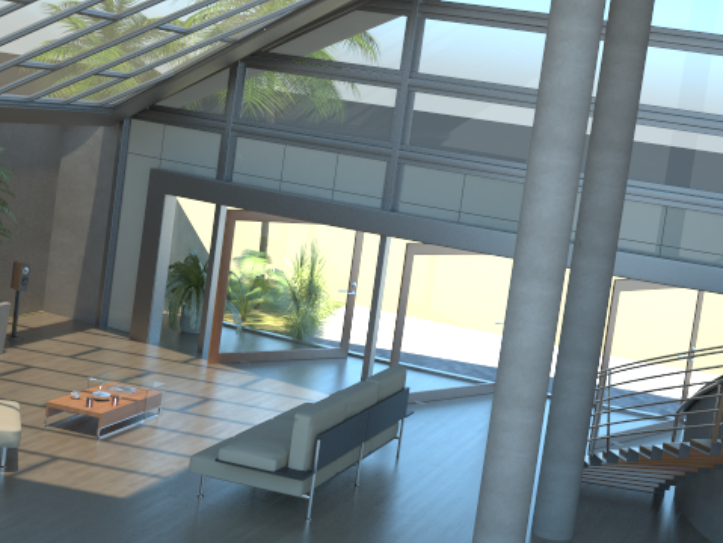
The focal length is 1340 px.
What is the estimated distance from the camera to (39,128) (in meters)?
18.3

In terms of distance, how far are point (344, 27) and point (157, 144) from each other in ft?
10.4

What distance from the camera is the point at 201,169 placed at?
58.0 feet

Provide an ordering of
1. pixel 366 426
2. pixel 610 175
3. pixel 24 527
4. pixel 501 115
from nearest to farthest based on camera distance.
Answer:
pixel 24 527, pixel 610 175, pixel 366 426, pixel 501 115

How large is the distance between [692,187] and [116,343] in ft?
25.1

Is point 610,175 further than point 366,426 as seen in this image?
No

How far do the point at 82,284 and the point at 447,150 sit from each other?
581cm

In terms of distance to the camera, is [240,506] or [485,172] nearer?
[240,506]

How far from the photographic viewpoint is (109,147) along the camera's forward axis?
1844cm

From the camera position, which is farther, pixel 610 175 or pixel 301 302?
pixel 301 302

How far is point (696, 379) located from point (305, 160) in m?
7.39

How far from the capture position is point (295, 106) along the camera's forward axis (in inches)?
667

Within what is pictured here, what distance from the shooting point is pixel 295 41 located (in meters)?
16.9

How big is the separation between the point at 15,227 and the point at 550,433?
9171 millimetres

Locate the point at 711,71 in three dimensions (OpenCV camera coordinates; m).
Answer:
(3.97, -2.27, 14.85)

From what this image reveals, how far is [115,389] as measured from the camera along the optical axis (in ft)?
46.5

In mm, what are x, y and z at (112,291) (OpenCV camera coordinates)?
(-3353, 268, 18573)

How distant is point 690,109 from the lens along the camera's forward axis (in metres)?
15.0

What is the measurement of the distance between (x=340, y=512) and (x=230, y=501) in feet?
3.14

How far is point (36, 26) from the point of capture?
13.0 metres

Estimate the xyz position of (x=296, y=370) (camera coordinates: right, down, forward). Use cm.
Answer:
(-82, 127, 1742)

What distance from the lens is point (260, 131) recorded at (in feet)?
56.1

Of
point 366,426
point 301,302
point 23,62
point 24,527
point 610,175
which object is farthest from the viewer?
point 301,302
